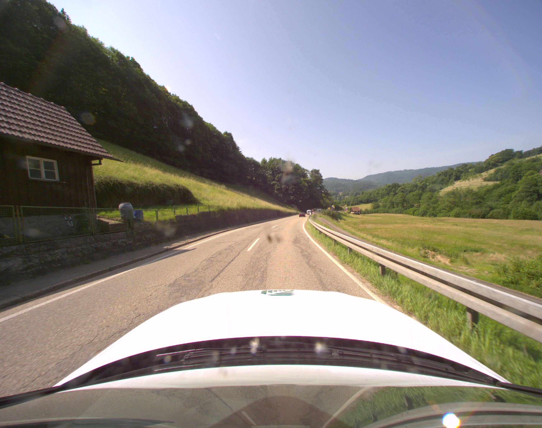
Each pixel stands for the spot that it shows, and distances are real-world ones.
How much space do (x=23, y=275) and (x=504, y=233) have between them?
76091mm

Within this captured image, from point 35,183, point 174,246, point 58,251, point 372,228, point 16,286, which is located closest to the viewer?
point 16,286

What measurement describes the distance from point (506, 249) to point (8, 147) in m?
60.5

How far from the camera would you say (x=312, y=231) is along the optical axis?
14.1 metres

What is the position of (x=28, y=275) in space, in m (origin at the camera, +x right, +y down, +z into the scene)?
(-5.87, 1.49, 4.84)

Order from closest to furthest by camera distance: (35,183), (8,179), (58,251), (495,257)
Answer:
(58,251) → (8,179) → (35,183) → (495,257)

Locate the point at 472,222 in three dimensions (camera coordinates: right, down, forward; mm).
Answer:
(77149, 3720, 79228)

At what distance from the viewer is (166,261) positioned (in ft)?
22.3

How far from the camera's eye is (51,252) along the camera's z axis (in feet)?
17.9

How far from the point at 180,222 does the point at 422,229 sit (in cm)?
7251

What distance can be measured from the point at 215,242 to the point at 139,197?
28.2ft

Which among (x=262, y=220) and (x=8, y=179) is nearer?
(x=8, y=179)

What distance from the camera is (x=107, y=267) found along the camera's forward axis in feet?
19.8

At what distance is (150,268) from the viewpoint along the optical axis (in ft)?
20.2

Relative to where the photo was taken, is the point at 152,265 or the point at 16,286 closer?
the point at 16,286

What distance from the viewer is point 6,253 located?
4.48 metres

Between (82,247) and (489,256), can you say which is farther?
(489,256)

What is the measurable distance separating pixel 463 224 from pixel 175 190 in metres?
94.4

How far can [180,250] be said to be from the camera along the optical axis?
918cm

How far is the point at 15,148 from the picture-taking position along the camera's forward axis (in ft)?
21.1

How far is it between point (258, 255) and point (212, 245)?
3.91 meters

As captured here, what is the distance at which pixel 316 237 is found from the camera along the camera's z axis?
455 inches

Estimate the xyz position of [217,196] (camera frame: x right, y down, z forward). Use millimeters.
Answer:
(-7820, -2240, 27633)
